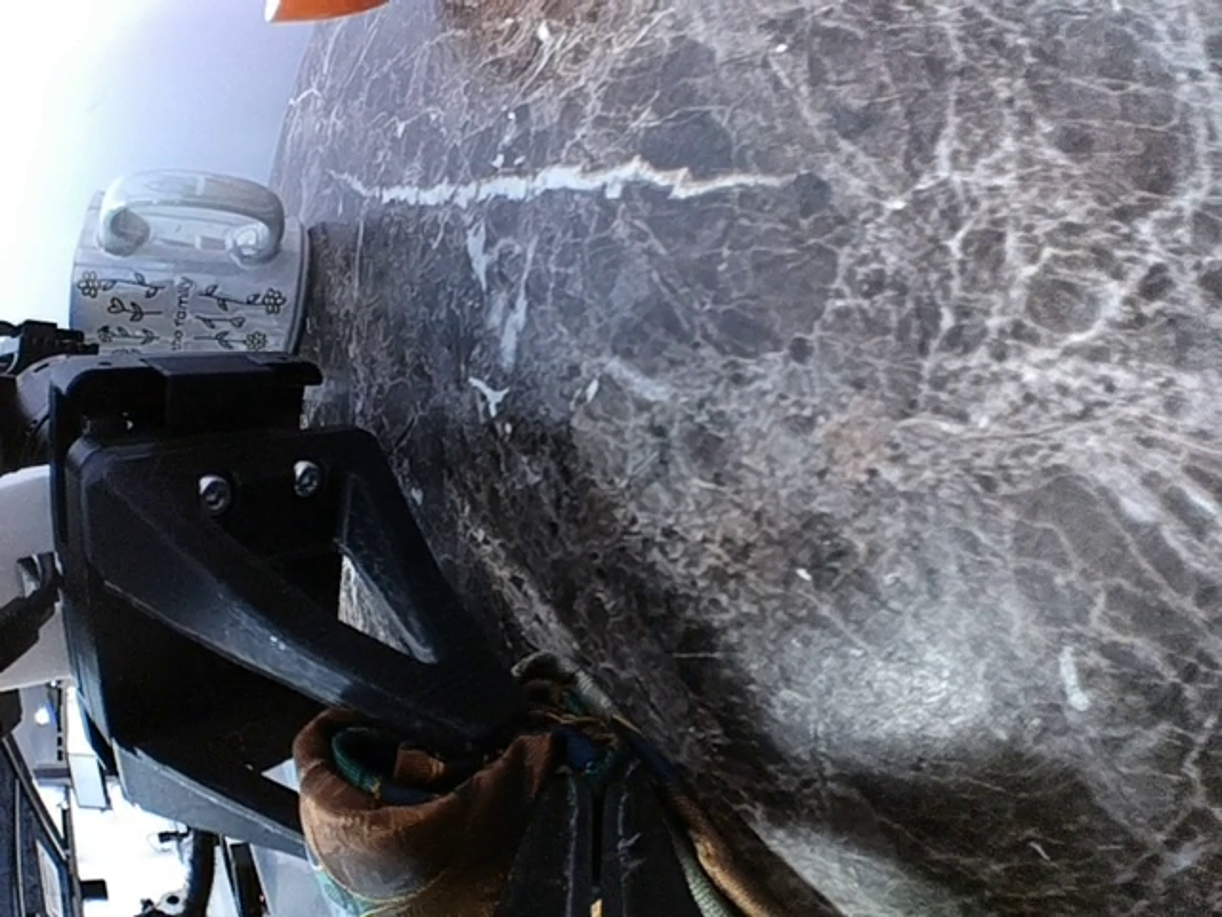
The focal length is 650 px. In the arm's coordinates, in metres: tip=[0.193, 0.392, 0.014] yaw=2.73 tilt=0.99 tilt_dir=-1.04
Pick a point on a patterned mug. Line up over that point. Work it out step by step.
Patterned mug: at (193, 258)
Going straight down, the gripper lands at: (595, 791)
Gap right in the picture ≈ -0.232 m
Gap up in the picture ≈ 0.156 m
Picture right, in the arm's axes = (cos(yaw), sin(yaw)) = (cos(2.73), sin(2.73)) = (-0.916, 0.400)
Picture up, in the arm's axes = (-sin(yaw), cos(yaw)) = (-0.400, -0.916)
Move = gap right × picture right + gap up × picture up = -0.232 × (-0.916, 0.400) + 0.156 × (-0.400, -0.916) = (0.150, -0.236) m
Goal = tip + move = (0.193, 0.392) + (0.150, -0.236) = (0.343, 0.156) m
Length of the move = √(0.150² + (-0.236)²) = 0.280 m
Lined up before the move (within 0.02 m)? 0.280 ≥ 0.02, so no
